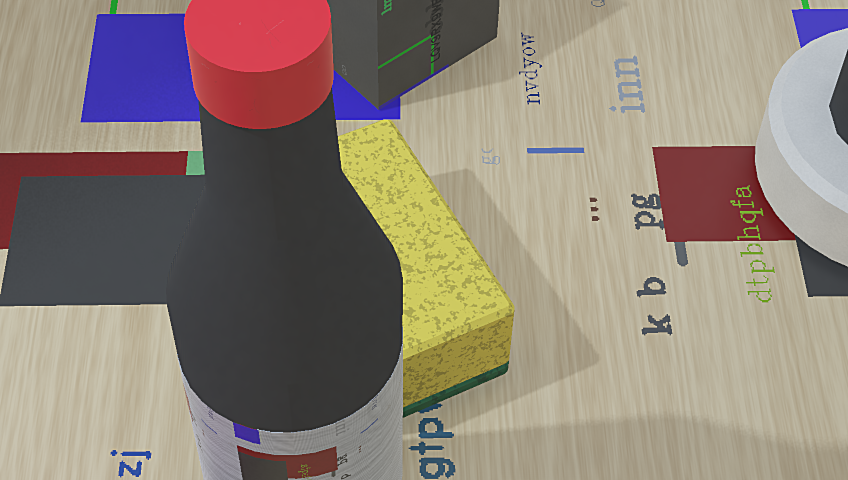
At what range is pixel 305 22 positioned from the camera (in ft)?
1.015

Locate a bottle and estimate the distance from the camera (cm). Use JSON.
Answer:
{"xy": [282, 263], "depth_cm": 34.7}

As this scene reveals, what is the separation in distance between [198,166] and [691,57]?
0.207 metres

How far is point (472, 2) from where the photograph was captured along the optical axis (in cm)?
60.1

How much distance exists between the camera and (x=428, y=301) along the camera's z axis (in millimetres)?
500

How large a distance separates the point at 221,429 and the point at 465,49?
10.60 inches

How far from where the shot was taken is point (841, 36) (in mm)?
585

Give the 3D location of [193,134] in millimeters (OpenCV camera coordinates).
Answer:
(-91, -42, 597)

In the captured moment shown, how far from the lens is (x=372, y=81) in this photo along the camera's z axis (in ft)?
1.953

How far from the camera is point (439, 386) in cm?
51.4

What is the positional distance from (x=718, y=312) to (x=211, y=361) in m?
0.240

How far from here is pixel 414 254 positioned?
512 mm

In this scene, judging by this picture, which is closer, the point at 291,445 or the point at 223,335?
the point at 223,335

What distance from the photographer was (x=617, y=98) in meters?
0.611

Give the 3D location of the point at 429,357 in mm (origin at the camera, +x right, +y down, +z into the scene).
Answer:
(2, 39, 496)

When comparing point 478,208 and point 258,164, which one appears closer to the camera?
point 258,164

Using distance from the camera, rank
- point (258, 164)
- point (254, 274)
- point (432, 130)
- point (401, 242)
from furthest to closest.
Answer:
point (432, 130) → point (401, 242) → point (254, 274) → point (258, 164)

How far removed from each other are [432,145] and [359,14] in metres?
0.060
